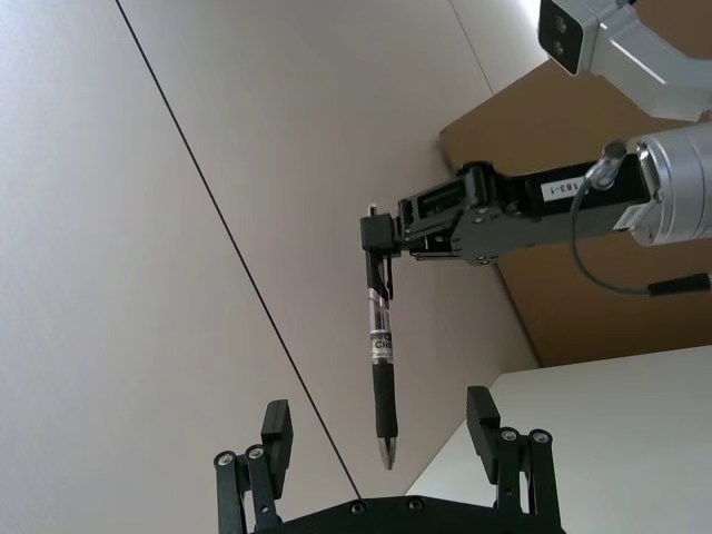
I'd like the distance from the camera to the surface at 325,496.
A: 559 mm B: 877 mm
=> A
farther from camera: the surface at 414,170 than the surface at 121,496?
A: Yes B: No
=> A
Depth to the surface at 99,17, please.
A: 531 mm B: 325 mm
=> A
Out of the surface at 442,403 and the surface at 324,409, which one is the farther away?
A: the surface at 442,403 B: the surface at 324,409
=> A
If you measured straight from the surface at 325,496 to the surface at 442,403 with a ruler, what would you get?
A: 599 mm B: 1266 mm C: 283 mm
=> C
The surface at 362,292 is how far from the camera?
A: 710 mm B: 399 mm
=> A
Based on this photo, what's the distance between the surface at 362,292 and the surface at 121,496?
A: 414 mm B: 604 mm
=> A
